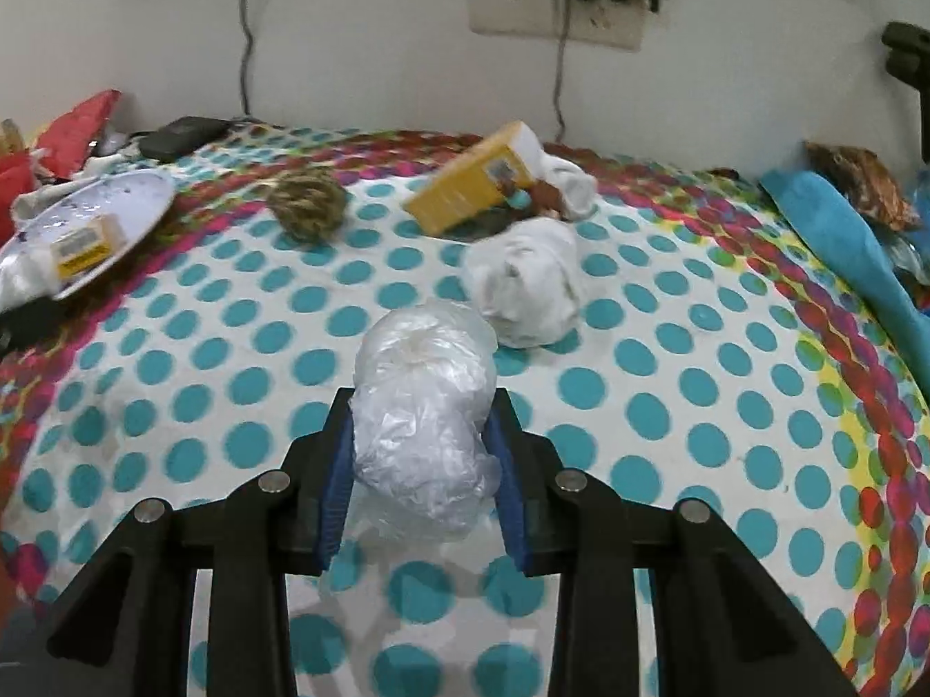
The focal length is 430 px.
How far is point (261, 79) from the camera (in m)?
0.47
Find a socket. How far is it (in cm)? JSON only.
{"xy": [554, 7], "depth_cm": 32.0}
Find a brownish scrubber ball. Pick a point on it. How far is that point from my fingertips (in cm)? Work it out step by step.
Where the fingertips would meet: at (424, 409), depth ≈ 12.9 cm
Brownish scrubber ball: at (309, 203), depth ≈ 26.4 cm
Ahead = object depth - fingertip depth = 26.4 - 12.9 = 13.5 cm
Right of the fingertips ≈ -7.3 cm
Down from the fingertips ≈ -9.3 cm
Straight-line distance = sqrt(ahead^2 + right^2 + down^2) = sqrt(13.5^2 + (-7.3)^2 + (-9.3)^2) = 17.9 cm
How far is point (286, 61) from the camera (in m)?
0.44
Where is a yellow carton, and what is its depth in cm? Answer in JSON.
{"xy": [471, 190], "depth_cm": 25.4}
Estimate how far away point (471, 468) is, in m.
0.09
